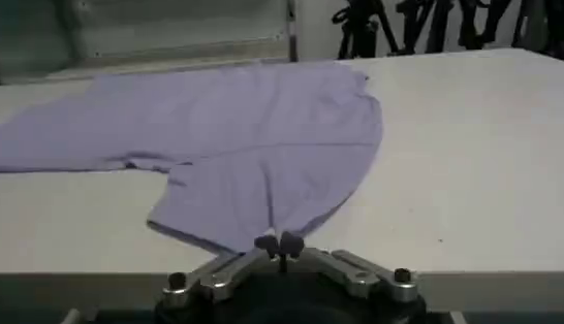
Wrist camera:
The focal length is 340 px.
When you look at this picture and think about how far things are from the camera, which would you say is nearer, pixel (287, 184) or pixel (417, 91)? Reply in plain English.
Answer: Pixel (287, 184), I think.
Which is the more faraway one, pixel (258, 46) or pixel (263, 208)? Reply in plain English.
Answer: That's pixel (258, 46).
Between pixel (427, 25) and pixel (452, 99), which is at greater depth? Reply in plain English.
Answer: Pixel (427, 25) is the more distant one.
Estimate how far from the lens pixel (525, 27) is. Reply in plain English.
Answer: 110.8 cm from the camera.
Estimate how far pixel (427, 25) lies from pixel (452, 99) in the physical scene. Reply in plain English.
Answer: About 92.0 cm, straight-line.
